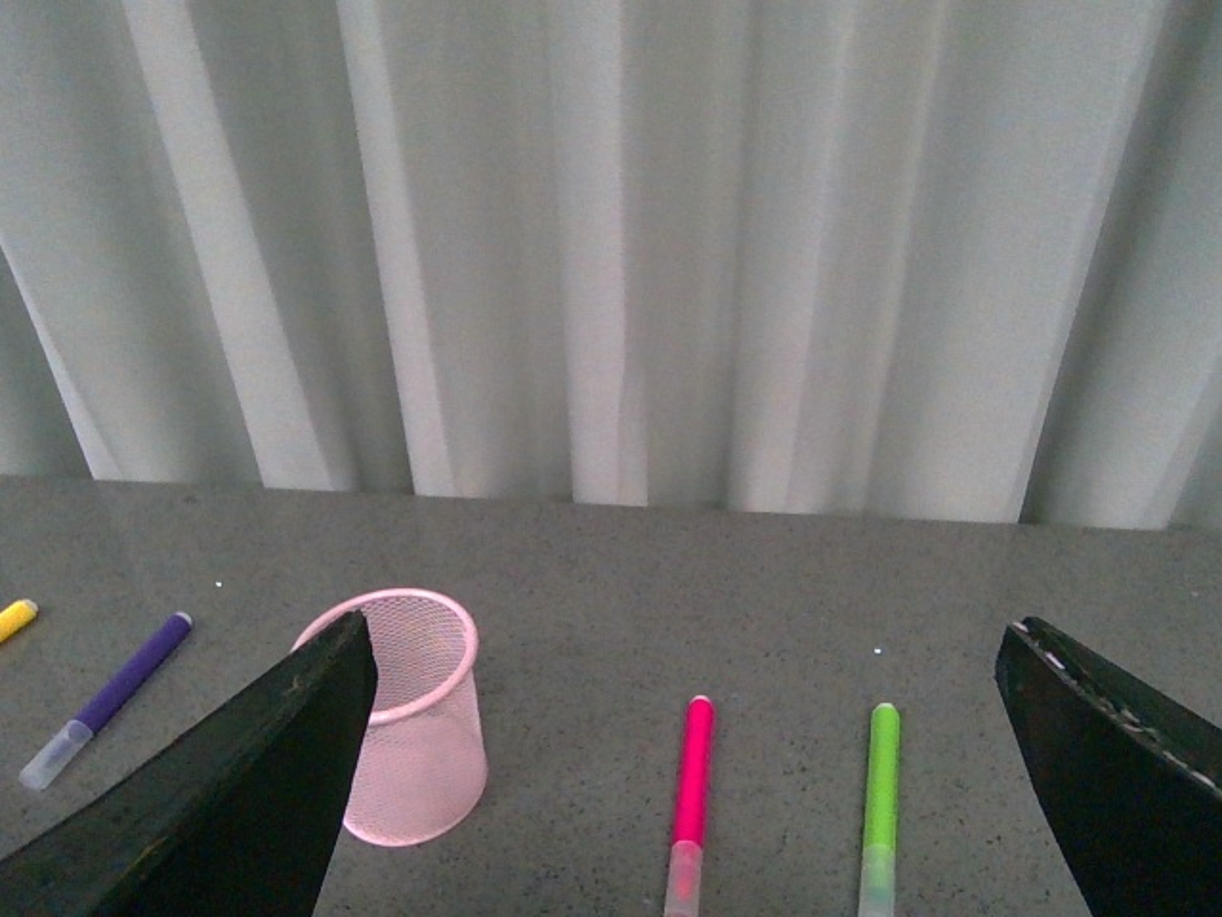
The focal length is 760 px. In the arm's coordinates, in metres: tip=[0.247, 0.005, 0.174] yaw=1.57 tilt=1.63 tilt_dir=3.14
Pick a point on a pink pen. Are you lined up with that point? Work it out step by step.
Pink pen: at (690, 799)
Spot straight below the gripper: below the picture
Gap right in the picture ≈ 0.026 m
Gap up in the picture ≈ 0.193 m
Picture right, in the arm's axes = (cos(yaw), sin(yaw)) = (cos(1.57), sin(1.57)) = (0.001, 1.000)
Picture up, in the arm's axes = (-sin(yaw), cos(yaw)) = (-1.000, 0.001)
Move = gap right * picture right + gap up * picture up = 0.026 * (0.001, 1.000) + 0.193 * (-1.000, 0.001) = (-0.193, 0.026) m
New position = tip + move = (0.247, 0.005) + (-0.193, 0.026) = (0.054, 0.031) m
Distance to move = sqrt((-0.193)^2 + 0.026^2) = 0.195 m
Lined up (within 0.02 m)? 0.195 >= 0.02, so no
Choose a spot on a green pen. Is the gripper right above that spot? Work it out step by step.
Green pen: at (879, 805)
Spot straight below the gripper: below the picture
Gap right in the picture ≈ 0.122 m
Gap up in the picture ≈ 0.186 m
Picture right, in the arm's axes = (cos(yaw), sin(yaw)) = (cos(1.57), sin(1.57)) = (0.001, 1.000)
Picture up, in the arm's axes = (-sin(yaw), cos(yaw)) = (-1.000, 0.001)
Move = gap right * picture right + gap up * picture up = 0.122 * (0.001, 1.000) + 0.186 * (-1.000, 0.001) = (-0.186, 0.122) m
New position = tip + move = (0.247, 0.005) + (-0.186, 0.122) = (0.061, 0.127) m
Distance to move = sqrt((-0.186)^2 + 0.122^2) = 0.222 m
Lined up (within 0.02 m)? 0.222 >= 0.02, so no
